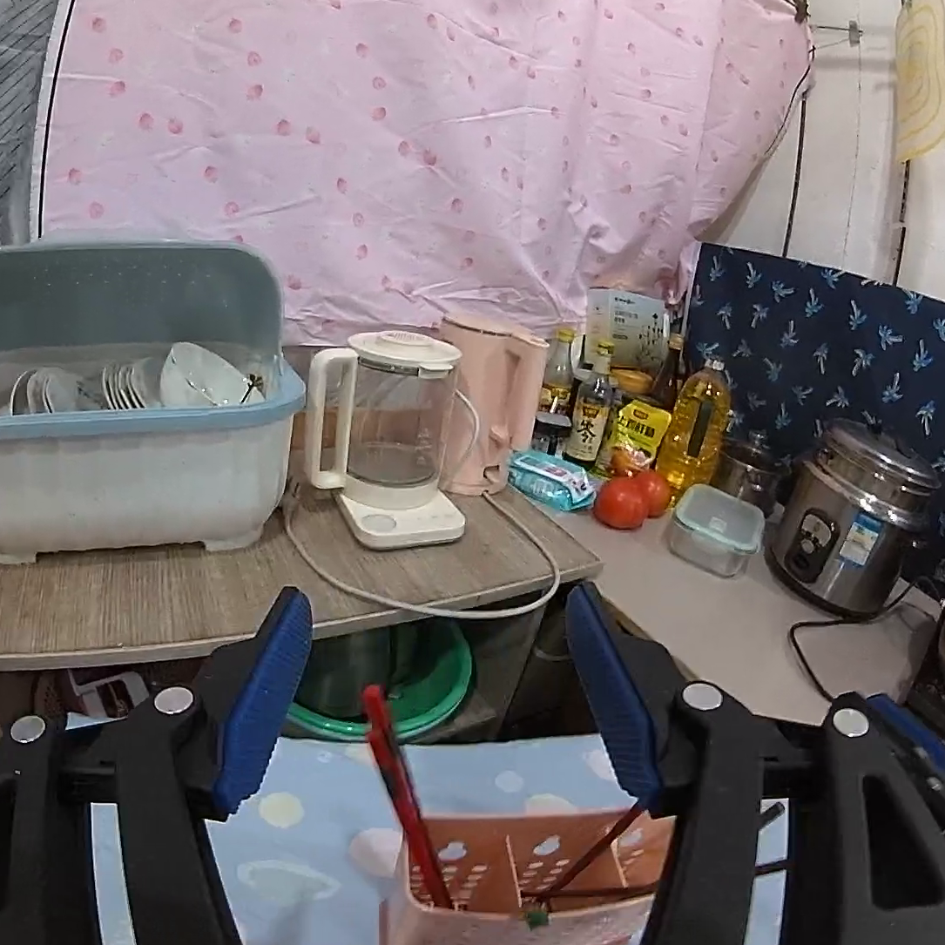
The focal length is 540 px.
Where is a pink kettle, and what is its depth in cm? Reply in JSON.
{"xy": [504, 360], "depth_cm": 70.6}
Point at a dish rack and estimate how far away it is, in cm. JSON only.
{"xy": [93, 478], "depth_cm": 42.6}
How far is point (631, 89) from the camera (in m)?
0.822
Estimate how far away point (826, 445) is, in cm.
66.1
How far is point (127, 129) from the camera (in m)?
0.506
